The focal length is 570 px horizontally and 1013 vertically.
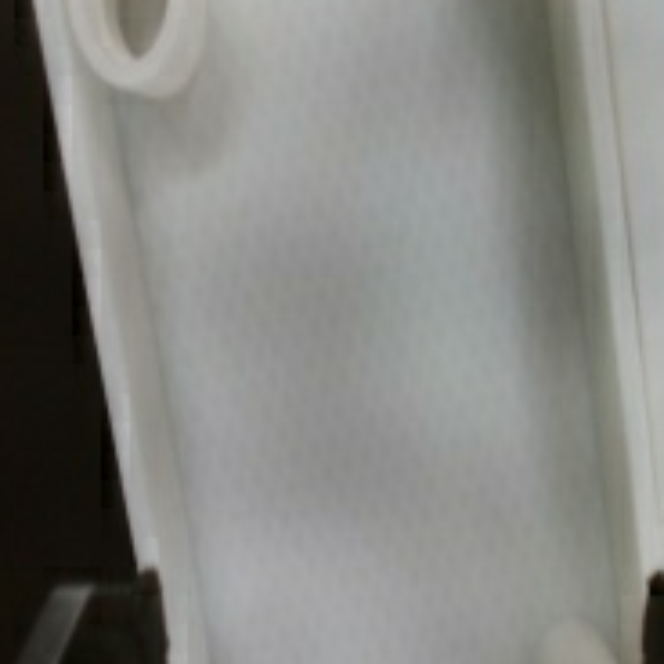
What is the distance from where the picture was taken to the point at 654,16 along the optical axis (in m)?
0.152

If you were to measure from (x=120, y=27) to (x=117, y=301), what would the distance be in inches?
1.97

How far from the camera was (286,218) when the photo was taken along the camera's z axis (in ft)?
0.621

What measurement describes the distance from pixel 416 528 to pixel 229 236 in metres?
0.084

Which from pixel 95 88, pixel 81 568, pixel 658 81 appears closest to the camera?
pixel 658 81

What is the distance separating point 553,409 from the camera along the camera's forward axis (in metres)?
0.187

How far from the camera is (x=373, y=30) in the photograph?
0.182 metres

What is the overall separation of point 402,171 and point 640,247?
0.072 m

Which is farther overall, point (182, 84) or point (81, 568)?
point (81, 568)

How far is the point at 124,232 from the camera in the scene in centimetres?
18.8

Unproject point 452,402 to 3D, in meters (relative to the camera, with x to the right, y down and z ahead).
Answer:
(0.041, 0.013, 0.190)

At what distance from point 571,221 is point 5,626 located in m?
0.211

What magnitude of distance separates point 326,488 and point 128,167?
89 mm

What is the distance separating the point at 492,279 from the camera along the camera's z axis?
0.186 metres

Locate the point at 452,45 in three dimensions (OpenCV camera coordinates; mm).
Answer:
(39, -52, 181)

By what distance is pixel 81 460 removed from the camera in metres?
0.202

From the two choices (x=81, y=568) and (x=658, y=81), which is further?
(x=81, y=568)

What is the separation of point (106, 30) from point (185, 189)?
0.035 meters

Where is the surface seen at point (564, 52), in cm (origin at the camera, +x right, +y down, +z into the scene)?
(7.0, -4.7, 16.8)

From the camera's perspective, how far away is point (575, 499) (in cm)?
18.9

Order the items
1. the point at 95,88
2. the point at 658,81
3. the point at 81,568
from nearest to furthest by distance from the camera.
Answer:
the point at 658,81, the point at 95,88, the point at 81,568

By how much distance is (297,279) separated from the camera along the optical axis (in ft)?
0.625

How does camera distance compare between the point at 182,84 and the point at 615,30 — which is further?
the point at 182,84
